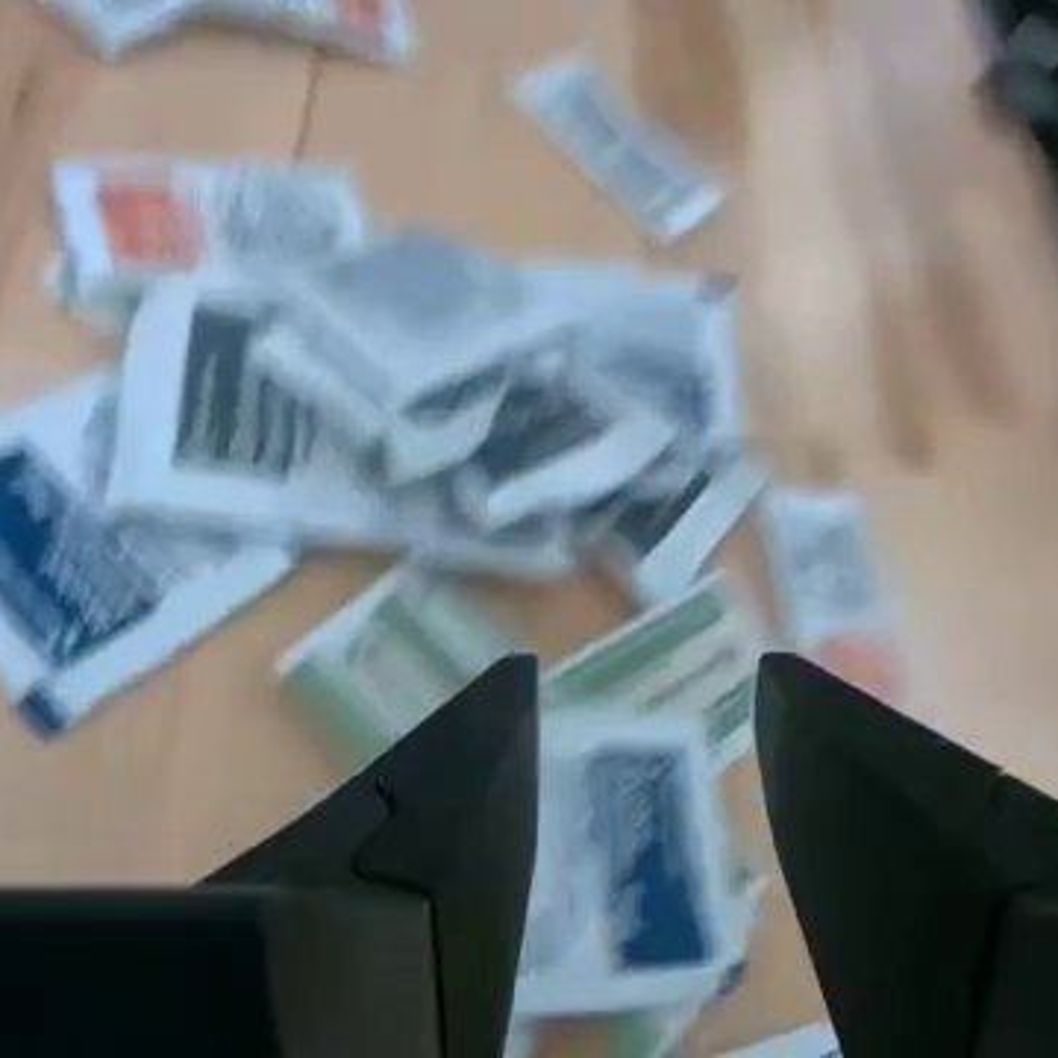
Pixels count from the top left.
(1) gripper aperture needed for the orange label at (154, 221), in cm?
Solution: 1.7 centimetres
(2) Please tell me the depth of the orange label at (154, 221) as seen from the camera. (in cm)
Solution: 18.8 centimetres
